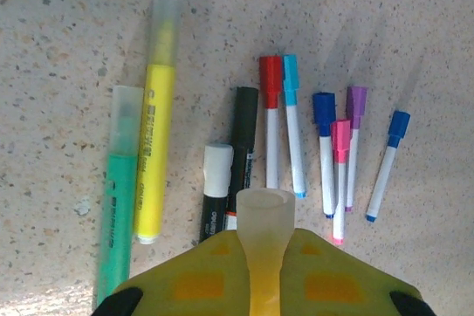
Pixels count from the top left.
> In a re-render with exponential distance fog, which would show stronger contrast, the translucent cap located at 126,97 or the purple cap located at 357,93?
the translucent cap
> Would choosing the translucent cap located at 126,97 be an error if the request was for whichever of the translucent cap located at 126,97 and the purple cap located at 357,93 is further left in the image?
no
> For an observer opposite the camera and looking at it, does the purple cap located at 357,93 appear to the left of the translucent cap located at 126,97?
yes
